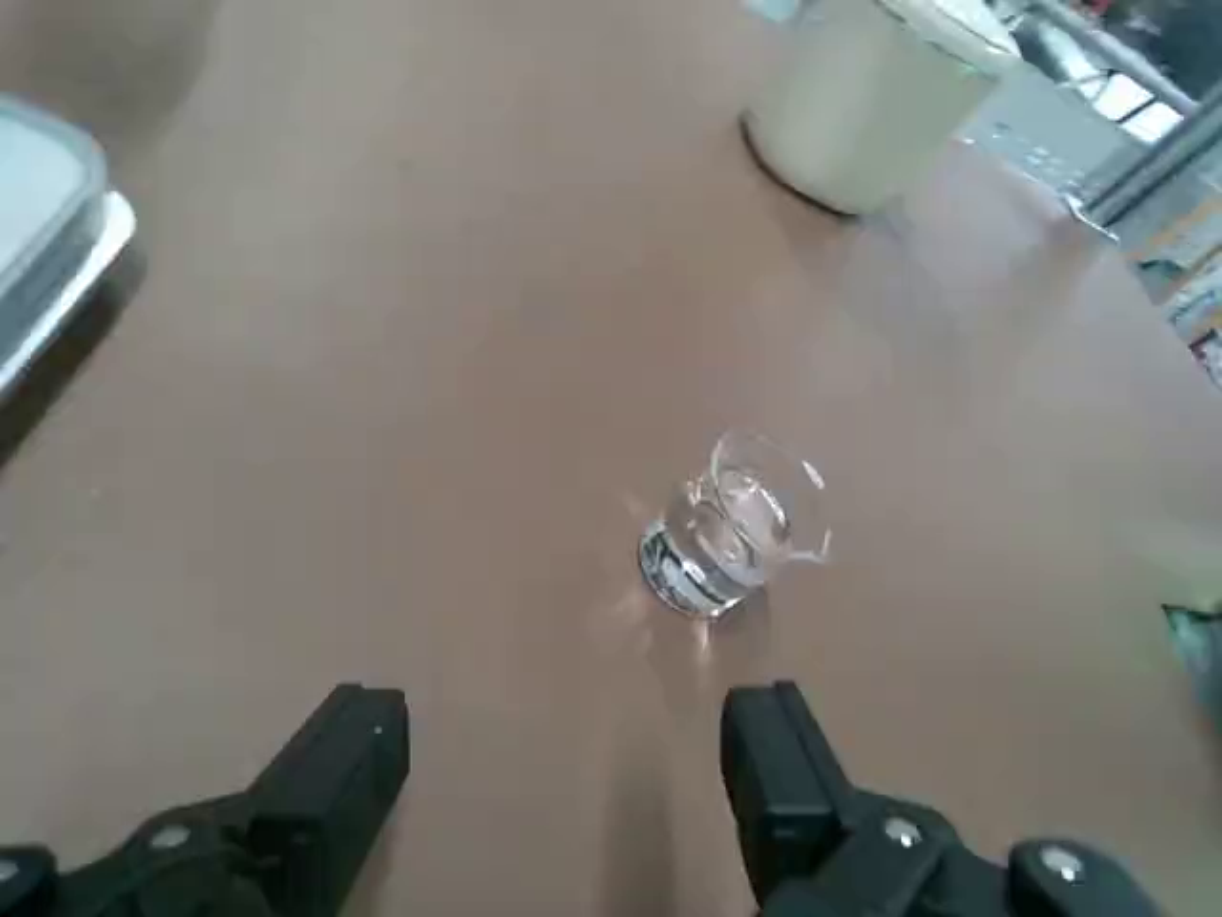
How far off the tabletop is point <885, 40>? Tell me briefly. Point <885, 40> is 4.4 inches above the tabletop.
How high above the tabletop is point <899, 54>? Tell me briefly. Measured up from the tabletop, point <899, 54> is at 4.3 inches.
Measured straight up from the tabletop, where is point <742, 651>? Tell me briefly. Measured up from the tabletop, point <742, 651> is at 0.0 inches.
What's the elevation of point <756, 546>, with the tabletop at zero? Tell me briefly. Relative to the tabletop, the height of point <756, 546> is 1.4 inches.
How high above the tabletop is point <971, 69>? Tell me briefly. Measured up from the tabletop, point <971, 69> is at 4.9 inches.
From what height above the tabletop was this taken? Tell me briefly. The camera is 8.7 inches above the tabletop.
